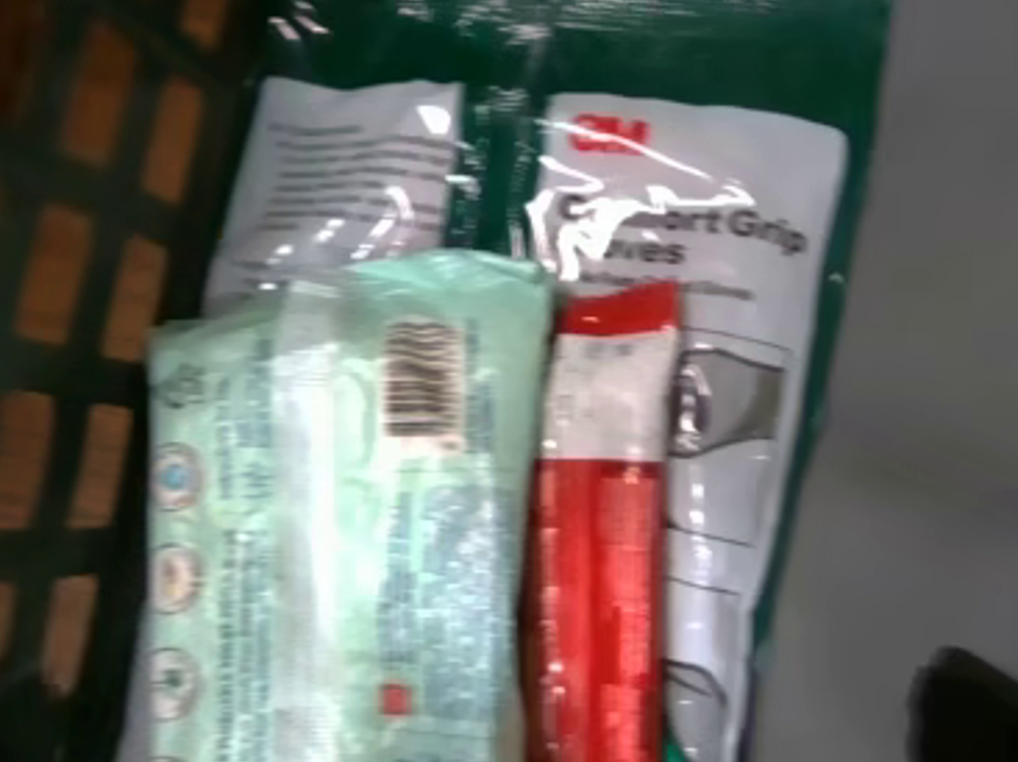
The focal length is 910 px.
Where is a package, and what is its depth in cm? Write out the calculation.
Position in the image: (591, 632)
Opposite edges: (526, 580), (659, 585)
Size in the image = sqrt((659 - 526)^2 + (585 - 580)^2) = 133 px
Actual size ≈ 2.4 cm
Depth = focal length * actual size / size in the image = 910 * 2.4 / 133 = 16.4 cm
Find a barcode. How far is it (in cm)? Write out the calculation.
Position in the image: (424, 343)
Opposite edges: (424, 321), (424, 438)
Size in the image = 438 - 321 = 117 px
Actual size ≈ 2.2 cm
Depth = focal length * actual size / size in the image = 910 * 2.2 / 117 = 17.1 cm
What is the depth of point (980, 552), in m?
0.175
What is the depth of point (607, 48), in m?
0.191
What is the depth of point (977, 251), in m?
0.181
